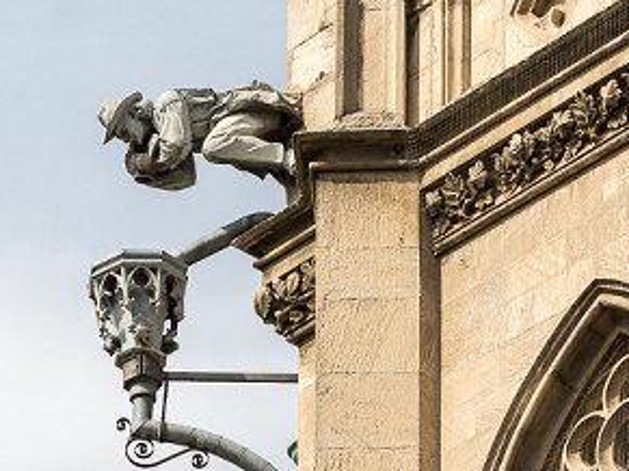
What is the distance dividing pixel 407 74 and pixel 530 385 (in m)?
2.45

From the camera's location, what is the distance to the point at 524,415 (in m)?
26.1

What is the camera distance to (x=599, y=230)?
86.0 feet

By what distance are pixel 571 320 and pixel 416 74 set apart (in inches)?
91.7

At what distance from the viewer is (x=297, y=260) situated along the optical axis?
91.4 feet

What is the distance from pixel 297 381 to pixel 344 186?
1.36 m

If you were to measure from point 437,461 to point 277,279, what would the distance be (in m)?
1.93

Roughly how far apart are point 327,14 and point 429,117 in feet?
5.48

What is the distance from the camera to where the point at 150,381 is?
95.0 ft

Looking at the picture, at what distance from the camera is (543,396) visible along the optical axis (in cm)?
2612

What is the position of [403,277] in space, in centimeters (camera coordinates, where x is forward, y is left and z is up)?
(2709, -49, -23)

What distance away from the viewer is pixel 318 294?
27213 millimetres

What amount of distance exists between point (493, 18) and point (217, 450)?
3476 mm

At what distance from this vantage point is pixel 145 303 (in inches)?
1129

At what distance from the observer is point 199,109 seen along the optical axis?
28.7 m

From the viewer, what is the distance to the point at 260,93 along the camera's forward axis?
28.5 meters

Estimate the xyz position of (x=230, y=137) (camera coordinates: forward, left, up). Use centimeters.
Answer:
(2844, 49, 57)

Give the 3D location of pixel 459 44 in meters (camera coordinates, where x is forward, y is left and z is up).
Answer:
(27.66, -0.82, 1.09)
